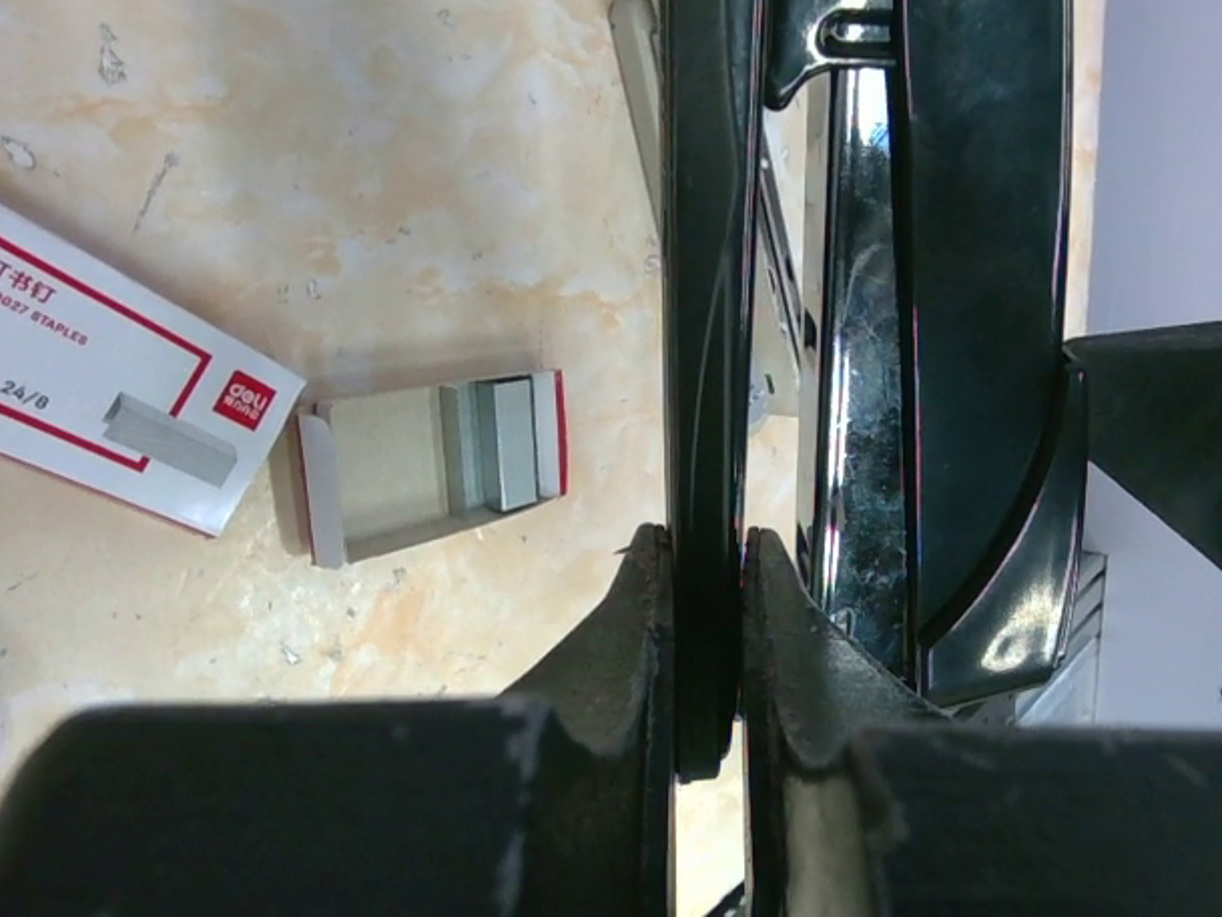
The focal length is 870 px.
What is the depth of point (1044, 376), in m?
0.12
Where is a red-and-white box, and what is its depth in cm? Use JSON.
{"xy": [29, 354], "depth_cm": 15.2}
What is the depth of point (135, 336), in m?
0.16
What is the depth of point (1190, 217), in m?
0.64
